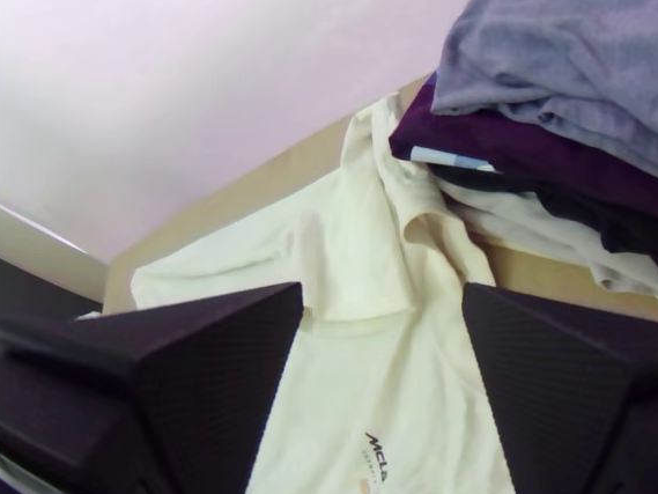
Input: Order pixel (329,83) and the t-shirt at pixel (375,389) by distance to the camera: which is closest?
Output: t-shirt at pixel (375,389)
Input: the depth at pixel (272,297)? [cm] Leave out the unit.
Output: 8.7
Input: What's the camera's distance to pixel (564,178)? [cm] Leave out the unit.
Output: 17.8
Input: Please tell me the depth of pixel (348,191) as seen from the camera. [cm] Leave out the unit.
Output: 43.8
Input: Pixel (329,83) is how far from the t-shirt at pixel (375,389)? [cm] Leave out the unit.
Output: 45.6
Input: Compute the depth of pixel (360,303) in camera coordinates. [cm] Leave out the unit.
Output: 37.1
